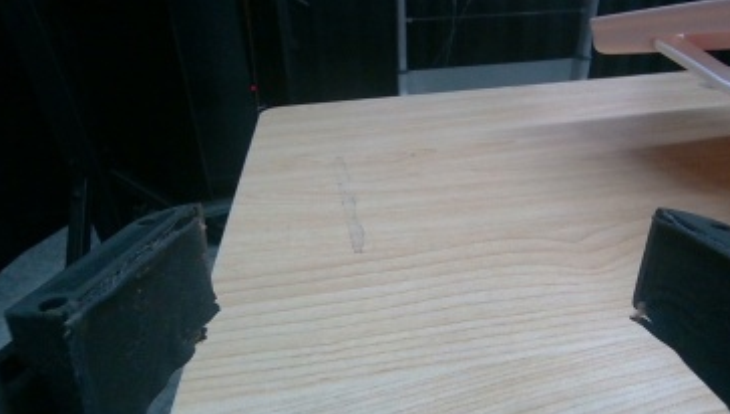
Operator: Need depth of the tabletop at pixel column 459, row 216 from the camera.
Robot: 26.7 cm
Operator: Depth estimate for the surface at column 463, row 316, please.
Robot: 19.2 cm
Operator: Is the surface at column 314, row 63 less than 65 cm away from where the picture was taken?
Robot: no
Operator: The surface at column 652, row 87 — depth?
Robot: 48.5 cm
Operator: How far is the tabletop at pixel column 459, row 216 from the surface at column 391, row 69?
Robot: 113.4 cm
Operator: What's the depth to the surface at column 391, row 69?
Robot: 132.0 cm
